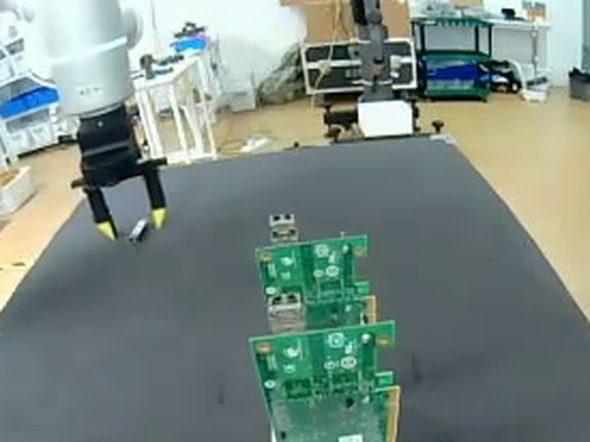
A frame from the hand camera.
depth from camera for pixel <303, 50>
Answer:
127.9 inches.
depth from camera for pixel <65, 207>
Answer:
112.1 inches.
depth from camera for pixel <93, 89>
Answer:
18.6 inches.
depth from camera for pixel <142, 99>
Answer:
93.6 inches.
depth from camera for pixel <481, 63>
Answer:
140.4 inches.
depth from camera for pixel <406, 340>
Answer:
15.0 inches.
